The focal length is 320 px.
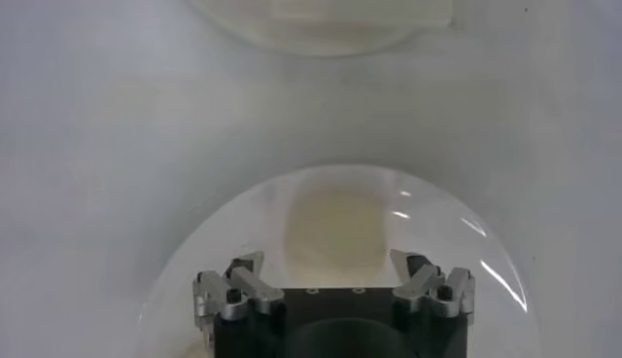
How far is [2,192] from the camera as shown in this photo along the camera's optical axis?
24.5 cm

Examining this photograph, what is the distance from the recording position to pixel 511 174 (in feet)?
0.935

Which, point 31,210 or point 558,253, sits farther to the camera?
point 558,253

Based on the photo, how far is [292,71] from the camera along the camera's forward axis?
0.876ft

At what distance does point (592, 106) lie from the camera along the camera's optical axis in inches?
11.60

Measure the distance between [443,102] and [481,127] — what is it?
0.041m

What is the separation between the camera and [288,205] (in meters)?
0.254

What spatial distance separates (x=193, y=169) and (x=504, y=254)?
27.6cm

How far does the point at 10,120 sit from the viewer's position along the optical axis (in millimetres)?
247

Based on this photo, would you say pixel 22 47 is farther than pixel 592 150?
No

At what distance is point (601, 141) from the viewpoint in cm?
29.5

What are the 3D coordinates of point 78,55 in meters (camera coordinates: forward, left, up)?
(0.253, 0.188, 0.103)

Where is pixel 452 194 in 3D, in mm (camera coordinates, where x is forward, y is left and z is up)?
(277, -120, -8)

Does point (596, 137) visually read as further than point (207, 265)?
Yes

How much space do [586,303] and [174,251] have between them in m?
0.367

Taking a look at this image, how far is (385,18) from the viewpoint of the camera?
0.273 m

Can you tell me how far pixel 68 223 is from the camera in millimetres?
248

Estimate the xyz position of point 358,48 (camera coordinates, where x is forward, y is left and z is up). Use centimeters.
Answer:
(27.1, -3.8, 11.6)

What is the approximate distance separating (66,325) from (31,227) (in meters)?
0.081

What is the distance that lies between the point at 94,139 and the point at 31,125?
4.8 centimetres

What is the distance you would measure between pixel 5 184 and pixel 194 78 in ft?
0.546
